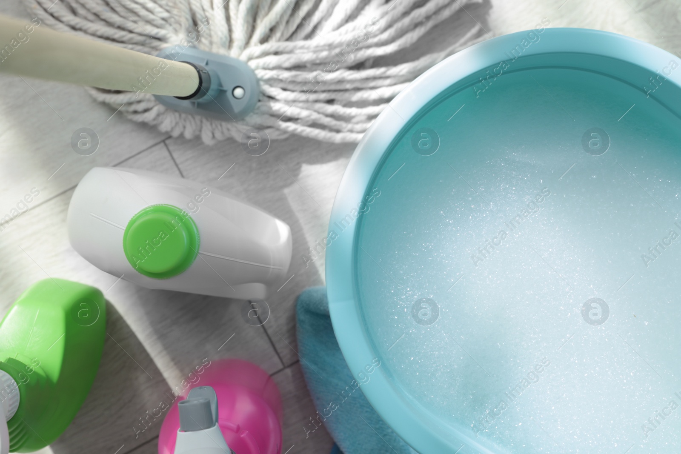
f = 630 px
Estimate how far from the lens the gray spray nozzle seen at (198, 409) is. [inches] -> 12.8
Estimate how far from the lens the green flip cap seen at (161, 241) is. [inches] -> 12.8
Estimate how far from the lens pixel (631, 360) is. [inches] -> 16.4
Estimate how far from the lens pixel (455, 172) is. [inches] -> 16.2
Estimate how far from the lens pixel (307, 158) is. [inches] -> 17.4
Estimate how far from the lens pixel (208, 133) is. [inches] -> 17.0
